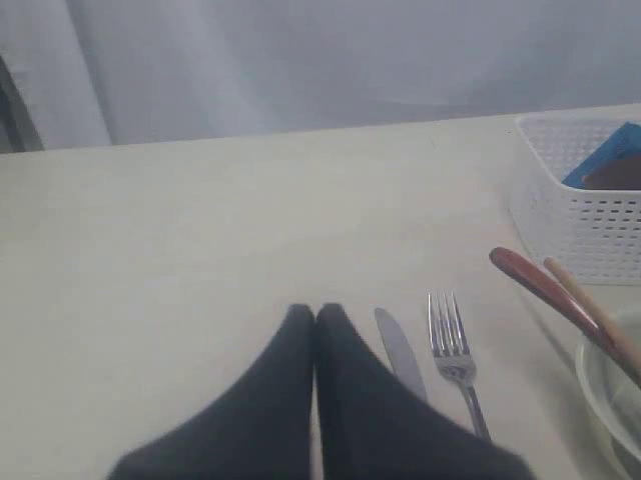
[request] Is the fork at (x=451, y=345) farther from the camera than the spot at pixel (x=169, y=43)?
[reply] no
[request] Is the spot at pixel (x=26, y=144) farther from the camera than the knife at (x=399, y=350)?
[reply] yes
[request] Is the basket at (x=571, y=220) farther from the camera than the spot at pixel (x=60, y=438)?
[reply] yes
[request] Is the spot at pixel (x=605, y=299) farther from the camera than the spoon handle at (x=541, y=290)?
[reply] yes
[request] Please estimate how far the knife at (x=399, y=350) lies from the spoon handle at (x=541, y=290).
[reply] 10 cm
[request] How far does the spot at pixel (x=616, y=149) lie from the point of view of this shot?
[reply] 44 cm
